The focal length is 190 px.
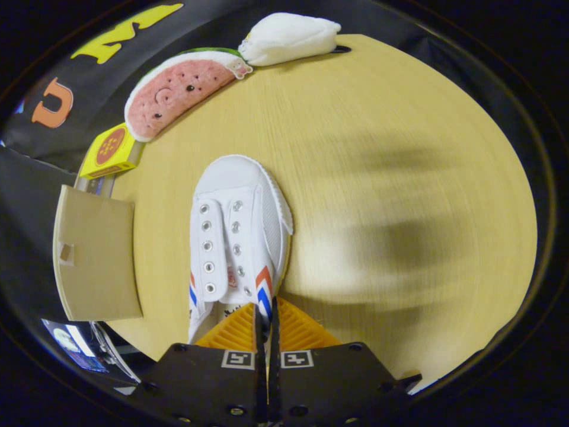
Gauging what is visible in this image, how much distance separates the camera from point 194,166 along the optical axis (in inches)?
9.03

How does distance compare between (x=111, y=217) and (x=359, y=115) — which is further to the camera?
(x=111, y=217)

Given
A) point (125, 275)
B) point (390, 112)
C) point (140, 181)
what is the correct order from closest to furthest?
point (390, 112)
point (125, 275)
point (140, 181)

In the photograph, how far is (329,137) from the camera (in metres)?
0.164

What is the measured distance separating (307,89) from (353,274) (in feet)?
0.804

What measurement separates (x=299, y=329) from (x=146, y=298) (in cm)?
27.1

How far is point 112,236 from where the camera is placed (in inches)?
8.84

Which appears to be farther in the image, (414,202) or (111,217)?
(111,217)

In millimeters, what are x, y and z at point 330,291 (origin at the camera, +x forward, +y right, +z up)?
(129, 35, -66)

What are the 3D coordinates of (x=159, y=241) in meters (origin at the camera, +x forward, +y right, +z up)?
(0.223, -0.174, -0.043)

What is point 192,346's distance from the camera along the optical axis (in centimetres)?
5.8

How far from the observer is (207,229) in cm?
14.5

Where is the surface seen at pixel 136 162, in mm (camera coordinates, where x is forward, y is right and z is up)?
(315, -325, 134)

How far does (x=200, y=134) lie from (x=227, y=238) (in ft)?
0.689

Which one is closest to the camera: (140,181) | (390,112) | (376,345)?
(376,345)

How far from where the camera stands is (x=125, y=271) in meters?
0.230

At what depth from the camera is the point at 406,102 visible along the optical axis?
0.139 metres

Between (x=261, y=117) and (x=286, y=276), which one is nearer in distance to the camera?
(x=286, y=276)

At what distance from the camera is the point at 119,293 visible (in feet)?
0.651

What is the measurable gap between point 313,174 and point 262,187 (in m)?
0.046

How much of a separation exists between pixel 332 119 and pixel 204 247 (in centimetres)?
18.2

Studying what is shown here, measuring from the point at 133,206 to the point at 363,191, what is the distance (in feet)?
1.264

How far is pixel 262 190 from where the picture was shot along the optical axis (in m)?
0.145
